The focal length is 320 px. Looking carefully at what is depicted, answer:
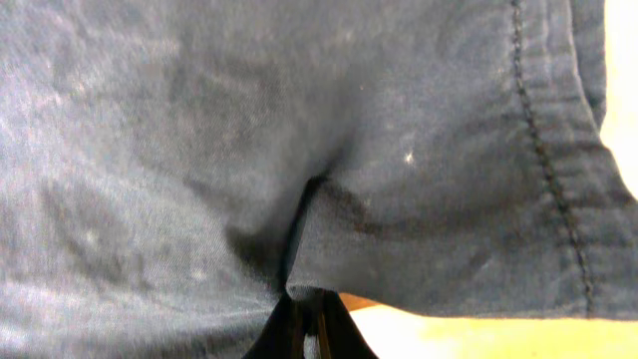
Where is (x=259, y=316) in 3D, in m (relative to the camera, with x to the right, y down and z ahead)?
(-0.018, 0.045, 0.104)

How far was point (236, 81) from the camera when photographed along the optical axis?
99 millimetres

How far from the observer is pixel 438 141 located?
9.4 centimetres

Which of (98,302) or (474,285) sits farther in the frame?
(98,302)

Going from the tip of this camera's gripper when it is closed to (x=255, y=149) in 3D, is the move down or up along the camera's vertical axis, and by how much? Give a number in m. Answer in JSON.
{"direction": "up", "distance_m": 0.044}

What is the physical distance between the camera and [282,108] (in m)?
0.098

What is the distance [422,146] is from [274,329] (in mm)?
63

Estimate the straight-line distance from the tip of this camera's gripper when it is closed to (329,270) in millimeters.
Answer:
9

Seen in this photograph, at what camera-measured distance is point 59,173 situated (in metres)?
0.113

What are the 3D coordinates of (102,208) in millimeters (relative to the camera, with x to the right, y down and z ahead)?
(-74, 11, 111)

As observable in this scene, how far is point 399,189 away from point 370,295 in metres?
0.032

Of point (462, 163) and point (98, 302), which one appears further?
point (98, 302)

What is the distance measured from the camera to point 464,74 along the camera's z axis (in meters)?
0.092

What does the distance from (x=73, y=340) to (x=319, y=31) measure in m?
0.142

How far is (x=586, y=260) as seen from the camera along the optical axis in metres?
0.088

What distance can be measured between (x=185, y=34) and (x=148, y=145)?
0.120 feet

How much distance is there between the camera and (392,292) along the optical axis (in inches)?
3.71

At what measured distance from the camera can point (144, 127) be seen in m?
0.103

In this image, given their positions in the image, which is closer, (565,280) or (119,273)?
(565,280)

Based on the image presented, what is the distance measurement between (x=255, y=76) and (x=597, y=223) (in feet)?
0.347

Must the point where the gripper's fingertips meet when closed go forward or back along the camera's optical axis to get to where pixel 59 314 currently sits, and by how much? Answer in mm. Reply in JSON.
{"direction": "forward", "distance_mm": 24}

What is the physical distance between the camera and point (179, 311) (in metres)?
0.109

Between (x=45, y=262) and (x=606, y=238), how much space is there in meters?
0.181

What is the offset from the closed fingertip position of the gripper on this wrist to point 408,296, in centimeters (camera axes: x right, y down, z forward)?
(2.7, 0.0, -0.1)

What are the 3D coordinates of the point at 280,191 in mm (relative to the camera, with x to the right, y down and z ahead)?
(-11, 4, 100)
